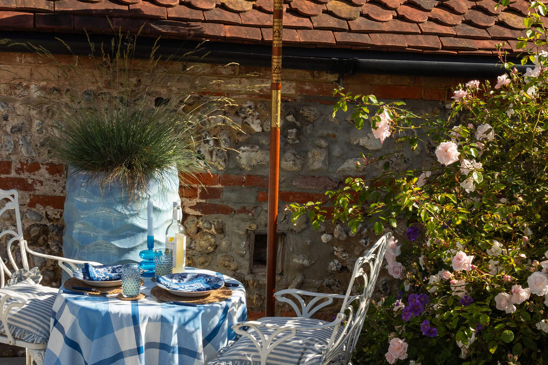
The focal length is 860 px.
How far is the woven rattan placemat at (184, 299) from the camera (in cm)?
381.2
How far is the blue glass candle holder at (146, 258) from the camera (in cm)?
435.2
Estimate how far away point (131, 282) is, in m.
3.764
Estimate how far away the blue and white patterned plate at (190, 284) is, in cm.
390.6
